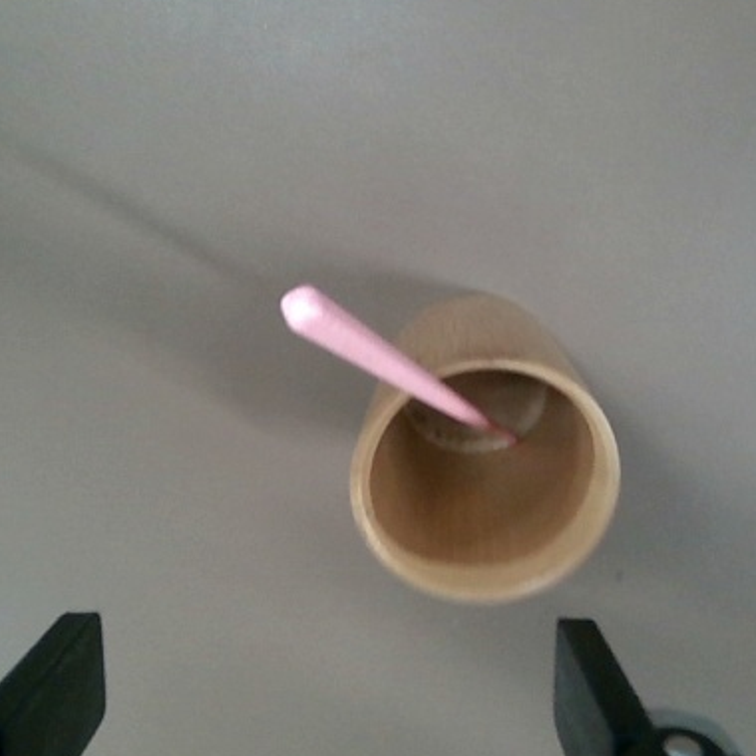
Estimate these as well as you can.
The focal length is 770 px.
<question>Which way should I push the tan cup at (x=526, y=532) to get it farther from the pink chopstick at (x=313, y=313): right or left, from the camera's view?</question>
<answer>Right</answer>
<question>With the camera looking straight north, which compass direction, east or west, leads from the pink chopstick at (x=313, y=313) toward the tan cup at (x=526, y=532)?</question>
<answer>East</answer>
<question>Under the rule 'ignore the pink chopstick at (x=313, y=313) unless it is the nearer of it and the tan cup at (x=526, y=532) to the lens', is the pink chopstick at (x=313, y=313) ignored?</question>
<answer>No</answer>
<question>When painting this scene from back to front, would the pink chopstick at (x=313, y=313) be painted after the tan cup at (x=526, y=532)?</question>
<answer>Yes</answer>
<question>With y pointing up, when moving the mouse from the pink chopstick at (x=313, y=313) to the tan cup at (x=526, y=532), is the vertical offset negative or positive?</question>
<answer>Negative</answer>
